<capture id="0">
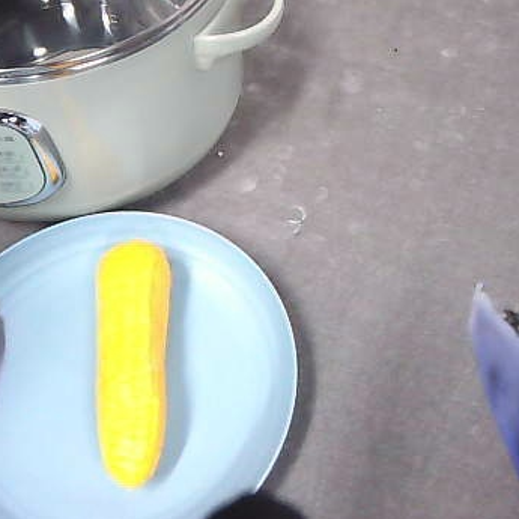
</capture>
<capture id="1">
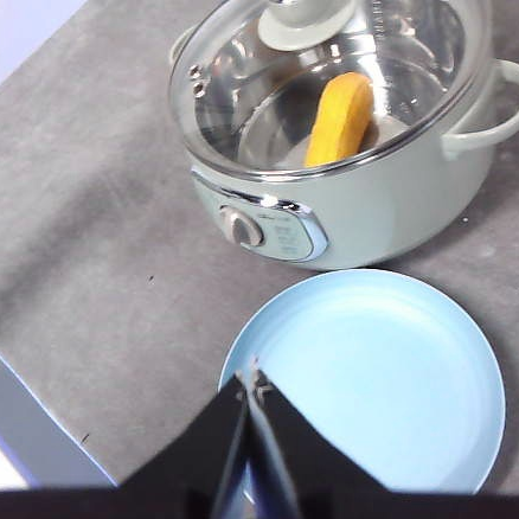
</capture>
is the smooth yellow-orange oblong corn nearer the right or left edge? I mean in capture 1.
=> right
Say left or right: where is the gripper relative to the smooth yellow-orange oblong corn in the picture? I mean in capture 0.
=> right
